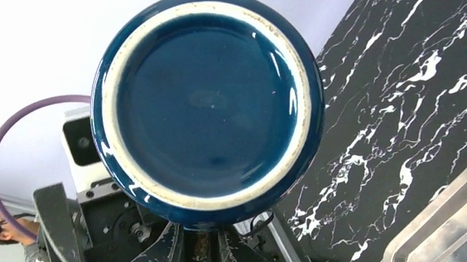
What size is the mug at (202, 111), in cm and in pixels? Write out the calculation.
Physical span ≈ 7.5 cm
Edge pixels: (124, 190), (290, 24)
Apparent span = √((290 − 124)² + (190 − 24)²) = 235 px
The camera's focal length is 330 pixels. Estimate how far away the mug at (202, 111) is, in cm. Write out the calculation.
Distance = focal length × physical span ÷ apparent span = 330 × 7.5 ÷ 235 = 10.5 cm
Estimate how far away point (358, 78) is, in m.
0.499
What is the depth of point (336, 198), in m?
0.467
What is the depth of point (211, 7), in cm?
10.0
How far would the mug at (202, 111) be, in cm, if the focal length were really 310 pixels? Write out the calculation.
Distance = focal length × physical span ÷ apparent span = 310 × 7.5 ÷ 235 = 9.9 cm
